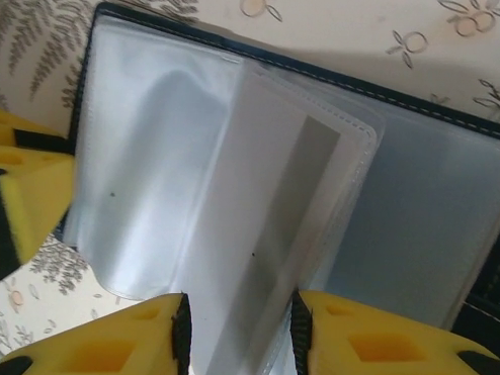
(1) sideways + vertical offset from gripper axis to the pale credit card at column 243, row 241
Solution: Right by 1 millimetre, then up by 3 millimetres.
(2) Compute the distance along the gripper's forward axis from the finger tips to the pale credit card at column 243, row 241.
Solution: ~23 millimetres.
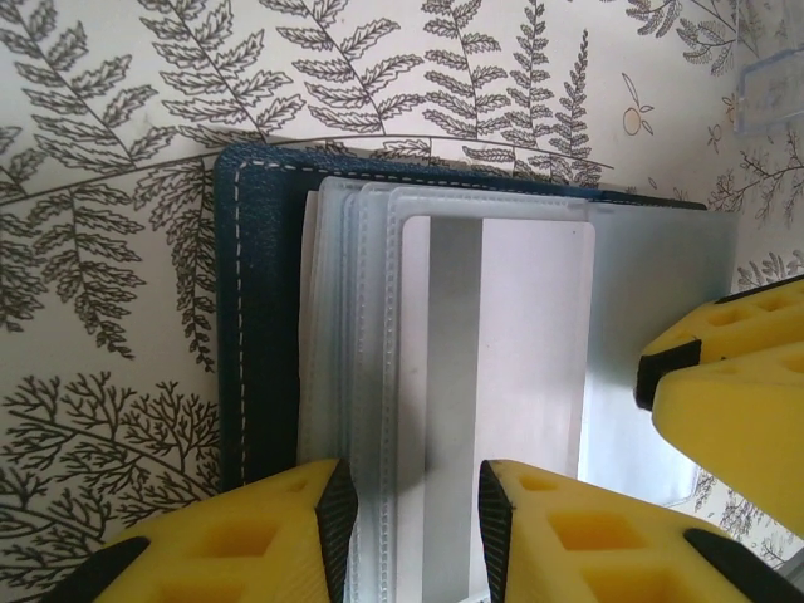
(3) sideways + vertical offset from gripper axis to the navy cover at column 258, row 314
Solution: Left by 27 millimetres, then up by 33 millimetres.
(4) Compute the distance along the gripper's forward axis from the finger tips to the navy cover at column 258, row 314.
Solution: ~6 millimetres.
